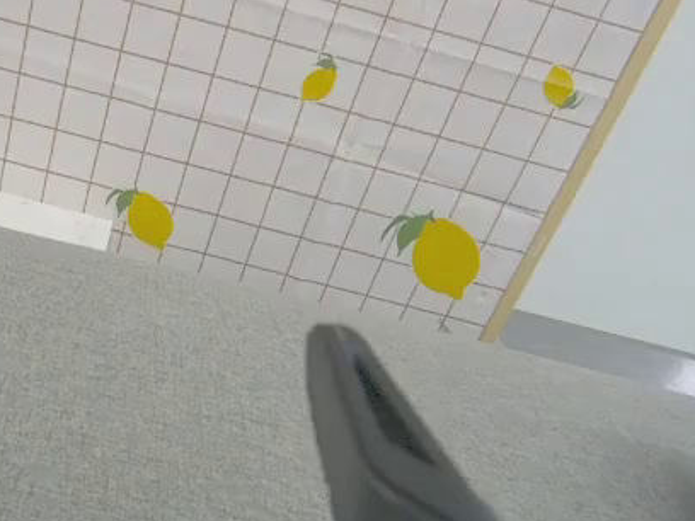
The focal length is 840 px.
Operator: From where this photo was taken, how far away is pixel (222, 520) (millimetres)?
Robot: Close to 267 millimetres.
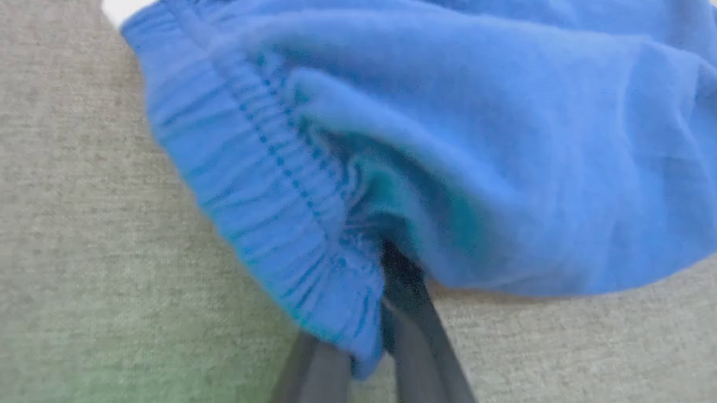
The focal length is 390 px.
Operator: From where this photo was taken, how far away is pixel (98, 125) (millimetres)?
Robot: Close to 96 millimetres.
